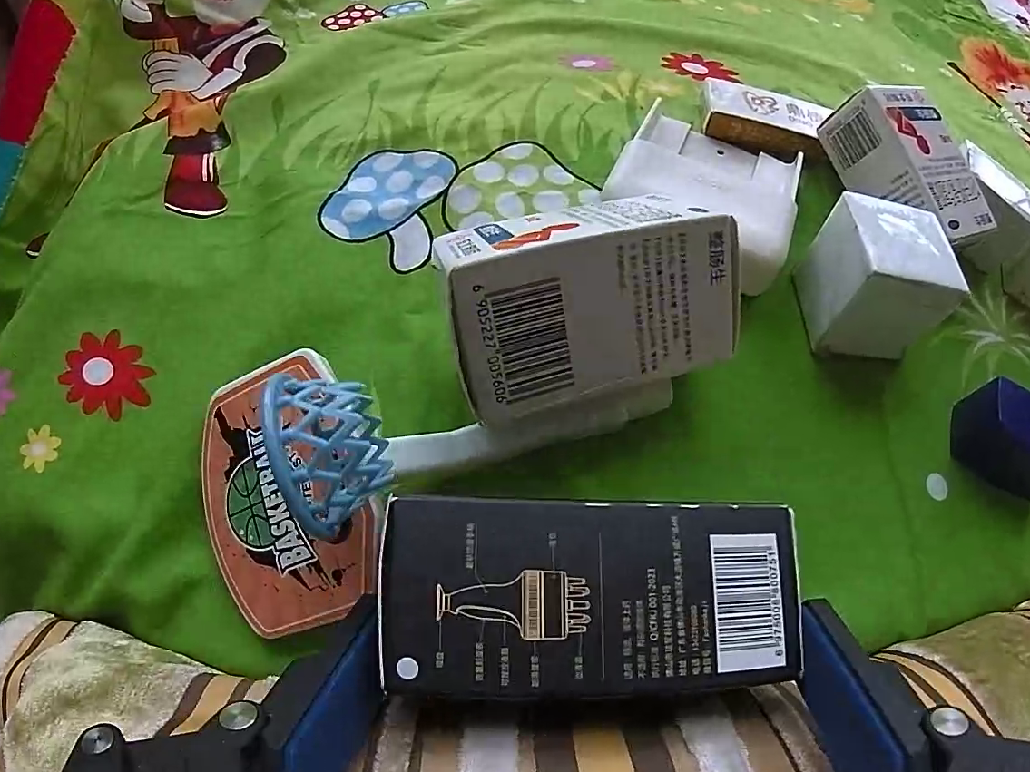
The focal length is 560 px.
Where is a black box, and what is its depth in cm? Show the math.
Location: (498, 597)
Edges: (590, 503), (590, 697)
Span in the image = 697 - 503 = 194 px
Actual span ≈ 3.6 cm
Distance from the camera = focal length · actual span / span in the image = 560 · 3.6 / 194 = 10.4 cm
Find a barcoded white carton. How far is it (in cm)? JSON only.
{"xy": [579, 302], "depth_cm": 11.7}
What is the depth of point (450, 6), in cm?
23.9
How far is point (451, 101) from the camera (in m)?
0.200
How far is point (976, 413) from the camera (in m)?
0.158
